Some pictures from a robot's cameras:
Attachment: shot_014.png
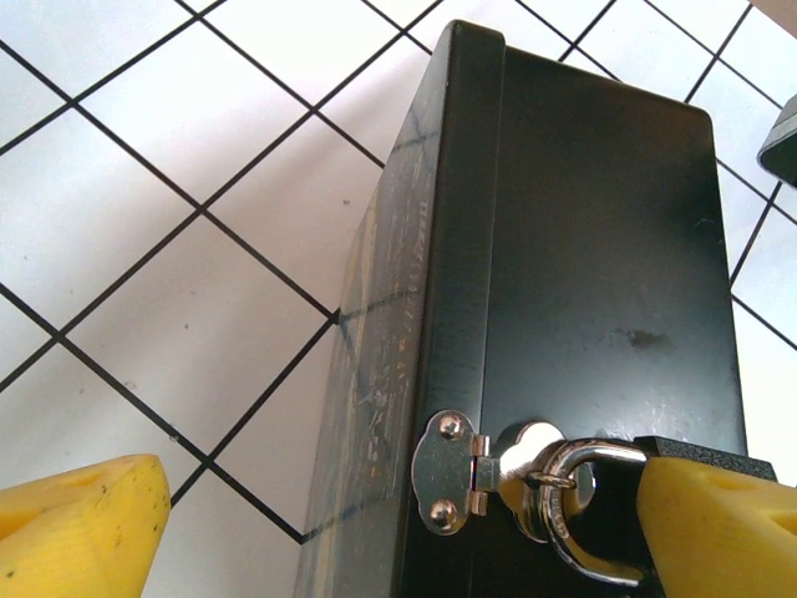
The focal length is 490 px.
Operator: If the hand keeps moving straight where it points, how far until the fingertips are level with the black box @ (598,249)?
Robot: 4.8 centimeters
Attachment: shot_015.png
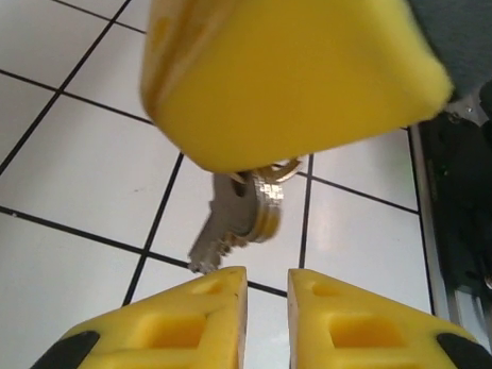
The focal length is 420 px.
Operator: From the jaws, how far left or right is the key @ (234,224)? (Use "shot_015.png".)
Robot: left 0.6 centimeters
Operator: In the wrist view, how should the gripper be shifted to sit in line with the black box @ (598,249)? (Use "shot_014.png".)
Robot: right 4.9 centimeters, then up 2.9 centimeters
